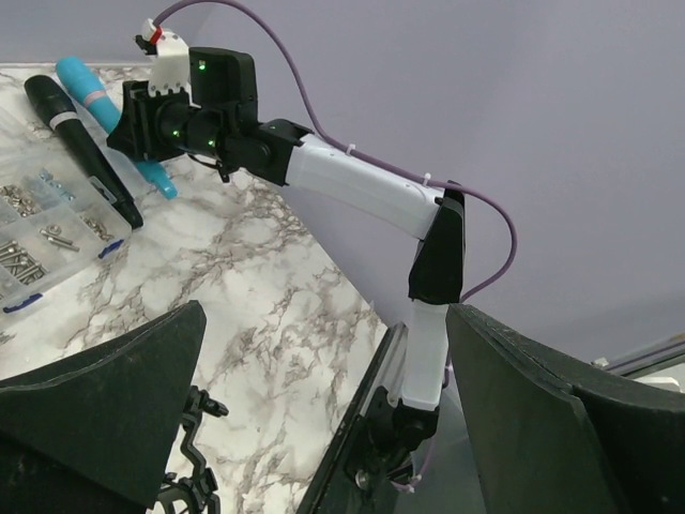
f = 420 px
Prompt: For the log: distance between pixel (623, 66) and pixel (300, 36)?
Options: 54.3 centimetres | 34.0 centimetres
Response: 54.3 centimetres

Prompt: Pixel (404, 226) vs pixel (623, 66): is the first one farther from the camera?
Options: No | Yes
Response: No

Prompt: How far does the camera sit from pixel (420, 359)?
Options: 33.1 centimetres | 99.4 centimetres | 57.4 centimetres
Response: 57.4 centimetres

